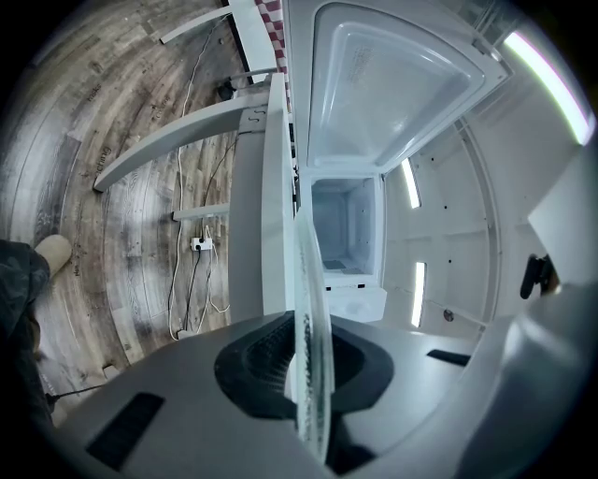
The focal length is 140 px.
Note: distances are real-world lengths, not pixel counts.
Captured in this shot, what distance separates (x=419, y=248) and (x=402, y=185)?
1663mm

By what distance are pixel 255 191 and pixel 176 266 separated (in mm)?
868

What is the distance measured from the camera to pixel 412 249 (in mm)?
2875

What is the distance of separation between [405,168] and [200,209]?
3.201m

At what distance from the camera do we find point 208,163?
37.26 inches

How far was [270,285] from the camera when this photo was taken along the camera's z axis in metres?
0.119

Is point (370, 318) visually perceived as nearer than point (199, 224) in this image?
Yes

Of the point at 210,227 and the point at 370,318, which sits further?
the point at 210,227

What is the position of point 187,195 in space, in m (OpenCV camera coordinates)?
(-0.740, -0.302, 0.758)

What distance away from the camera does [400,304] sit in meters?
2.946

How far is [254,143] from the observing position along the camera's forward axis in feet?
0.539

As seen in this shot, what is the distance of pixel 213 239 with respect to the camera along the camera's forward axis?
104.2 cm

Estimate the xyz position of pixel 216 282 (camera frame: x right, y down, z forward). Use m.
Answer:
(-0.687, 0.339, 1.036)

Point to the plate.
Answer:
(312, 347)

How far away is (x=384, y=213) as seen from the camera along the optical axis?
34.1 cm

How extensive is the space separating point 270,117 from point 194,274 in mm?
1022

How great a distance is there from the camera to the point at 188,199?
0.770m
